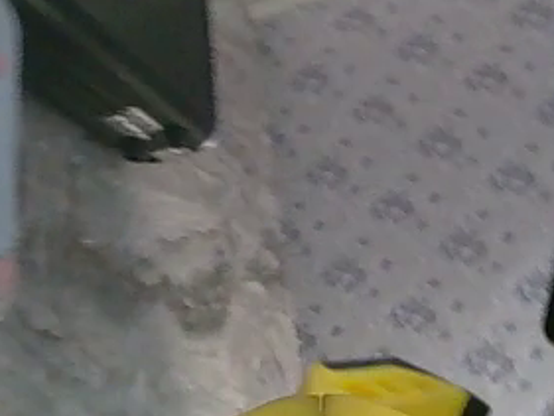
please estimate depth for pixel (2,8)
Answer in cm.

About 29.9 cm.

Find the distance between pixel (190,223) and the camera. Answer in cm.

About 58.8 cm.

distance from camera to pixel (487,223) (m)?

About 0.795 m.

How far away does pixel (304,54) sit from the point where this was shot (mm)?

About 918 mm.

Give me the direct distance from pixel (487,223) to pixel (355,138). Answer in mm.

About 176 mm.

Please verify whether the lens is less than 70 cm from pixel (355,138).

No.

